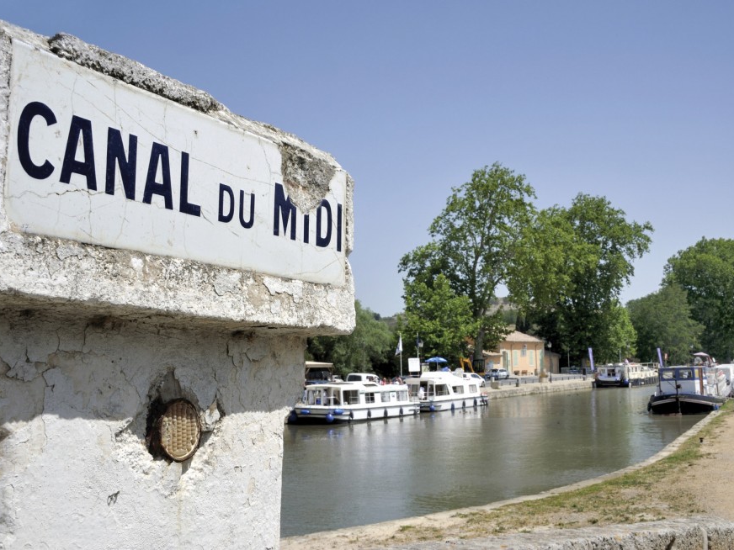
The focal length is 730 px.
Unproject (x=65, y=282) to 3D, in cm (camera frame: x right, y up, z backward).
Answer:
(-87, -2, -213)

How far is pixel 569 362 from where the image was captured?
71.7 metres

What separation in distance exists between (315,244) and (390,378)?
44316 millimetres

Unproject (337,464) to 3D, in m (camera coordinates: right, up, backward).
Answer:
(-0.80, -5.11, -19.77)

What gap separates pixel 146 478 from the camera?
2487mm

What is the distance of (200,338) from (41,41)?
1134 millimetres

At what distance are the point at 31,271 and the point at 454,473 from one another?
55.8 feet

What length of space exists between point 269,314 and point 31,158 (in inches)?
40.0

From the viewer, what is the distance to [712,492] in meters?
11.1

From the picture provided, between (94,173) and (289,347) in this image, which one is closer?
(94,173)

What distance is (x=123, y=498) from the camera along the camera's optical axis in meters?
2.41

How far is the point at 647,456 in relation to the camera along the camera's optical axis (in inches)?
791

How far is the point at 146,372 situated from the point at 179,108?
93 cm

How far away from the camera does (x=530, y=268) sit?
4958 cm

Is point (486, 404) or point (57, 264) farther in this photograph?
point (486, 404)

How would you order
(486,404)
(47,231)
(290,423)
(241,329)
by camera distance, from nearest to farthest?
1. (47,231)
2. (241,329)
3. (290,423)
4. (486,404)

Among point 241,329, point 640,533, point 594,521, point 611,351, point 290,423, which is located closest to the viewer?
point 241,329

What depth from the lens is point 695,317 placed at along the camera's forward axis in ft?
256

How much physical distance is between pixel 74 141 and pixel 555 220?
189 ft

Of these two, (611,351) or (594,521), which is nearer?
(594,521)

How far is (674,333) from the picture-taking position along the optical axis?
73197 mm

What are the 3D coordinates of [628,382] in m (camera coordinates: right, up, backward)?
(20.30, -8.33, -56.65)

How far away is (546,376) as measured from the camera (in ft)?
178
